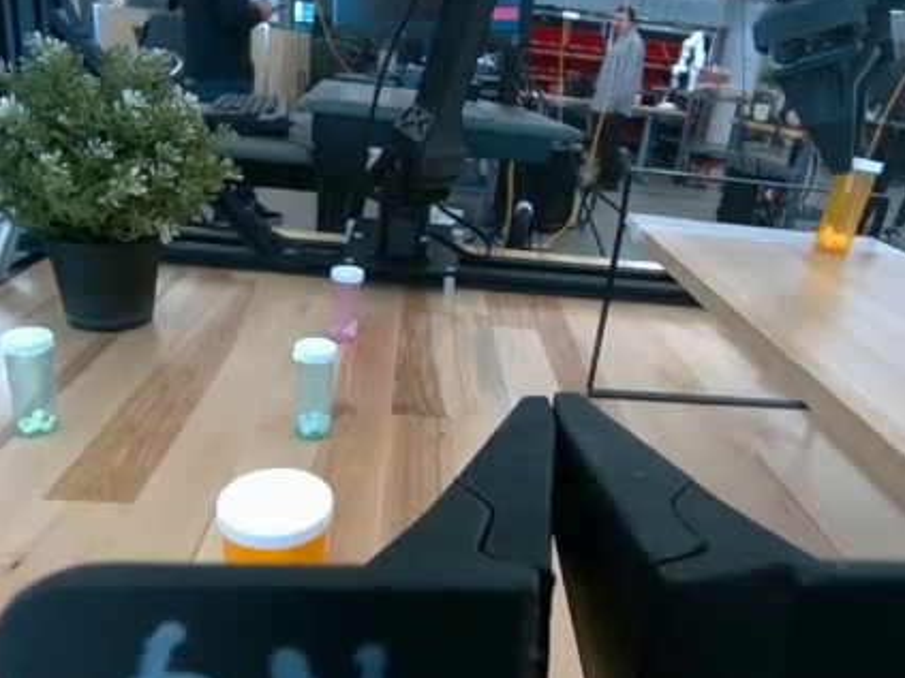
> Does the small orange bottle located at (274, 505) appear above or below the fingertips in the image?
below
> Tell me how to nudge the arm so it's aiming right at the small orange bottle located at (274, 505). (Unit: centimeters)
left: 9.5, down: 11.2
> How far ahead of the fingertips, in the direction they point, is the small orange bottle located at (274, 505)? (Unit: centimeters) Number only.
13.3
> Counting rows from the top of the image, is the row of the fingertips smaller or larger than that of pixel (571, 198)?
larger
